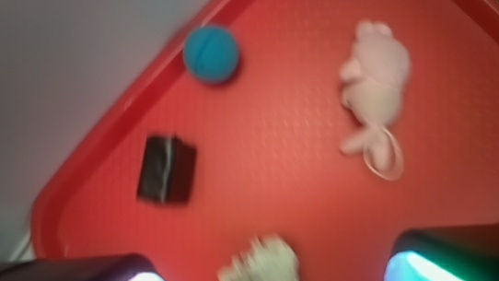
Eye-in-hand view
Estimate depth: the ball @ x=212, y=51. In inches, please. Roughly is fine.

About 8 in

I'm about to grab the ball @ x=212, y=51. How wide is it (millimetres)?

About 38 mm

